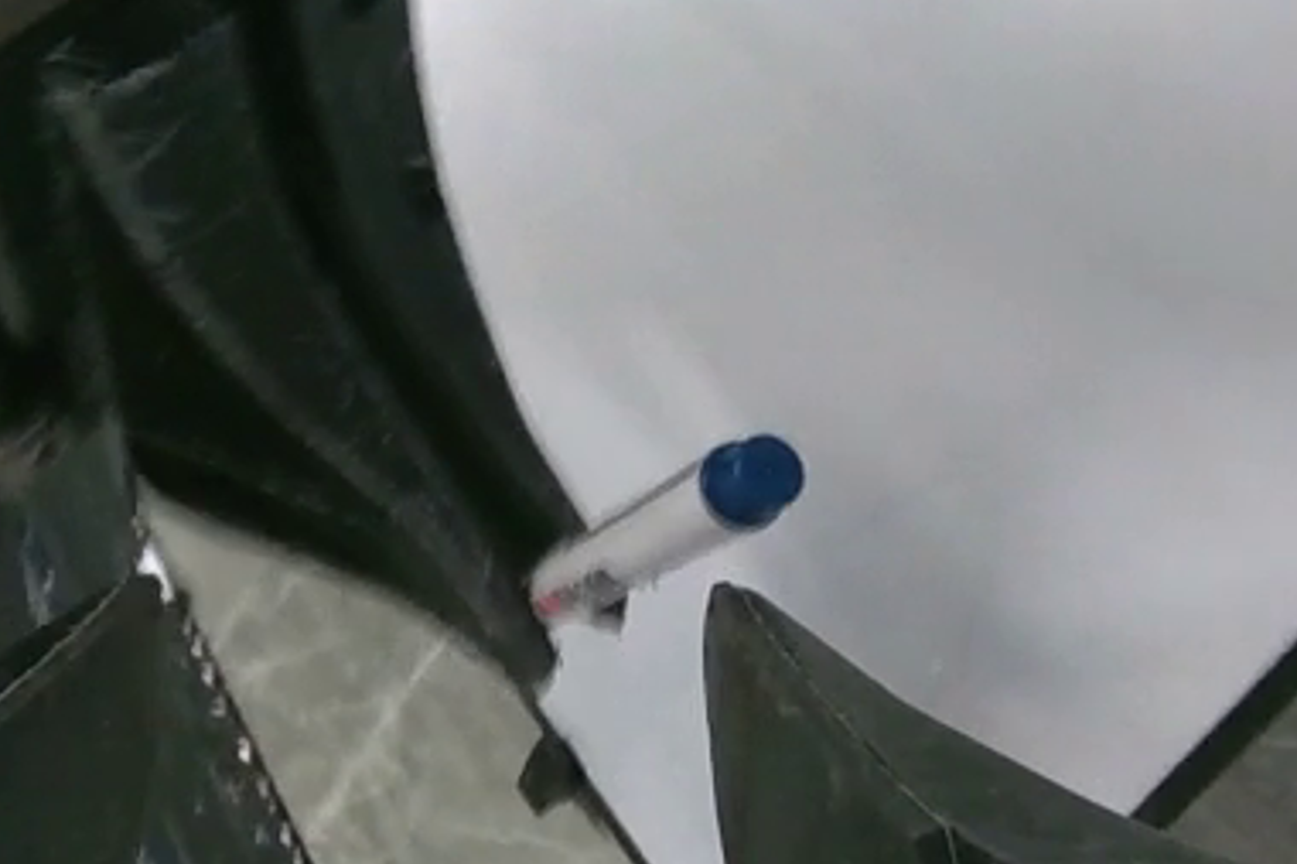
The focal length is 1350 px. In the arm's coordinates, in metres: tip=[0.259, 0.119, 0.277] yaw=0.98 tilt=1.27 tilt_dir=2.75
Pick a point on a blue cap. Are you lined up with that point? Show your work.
Blue cap: at (749, 479)
Going straight down, the gripper lands at: (1014, 796)
Gap right in the image ≈ 0.035 m (as if seen from straight overhead; perspective puts the point's pixel left of the landing spot)
Gap up in the image ≈ 0.013 m
Image right, in the arm's axes = (cos(yaw), sin(yaw)) = (cos(0.98), sin(0.98)) = (0.557, 0.830)
Image up, in the arm's axes = (-sin(yaw), cos(yaw)) = (-0.830, 0.557)
Move = gap right * image right + gap up * image up = 0.035 * (0.557, 0.830) + 0.013 * (-0.830, 0.557) = (0.009, 0.036) m
New position = tip + move = (0.259, 0.119) + (0.009, 0.036) = (0.268, 0.155) m
Distance to move = sqrt(0.009^2 + 0.036^2) = 0.037 m
Lined up (within 0.02 m)? 0.037 >= 0.02, so no
